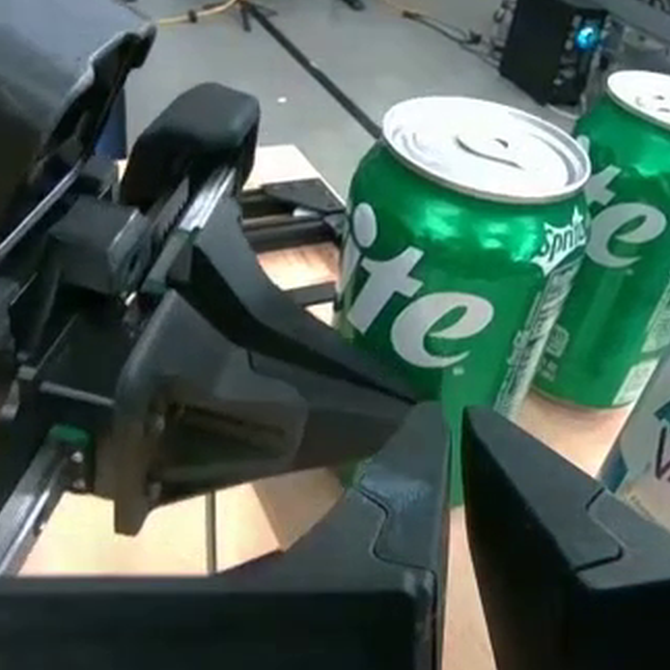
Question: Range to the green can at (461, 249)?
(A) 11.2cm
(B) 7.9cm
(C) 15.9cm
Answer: C

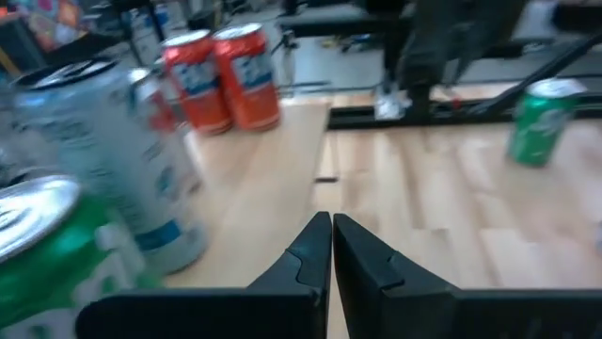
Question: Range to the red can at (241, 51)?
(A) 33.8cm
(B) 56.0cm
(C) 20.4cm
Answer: A

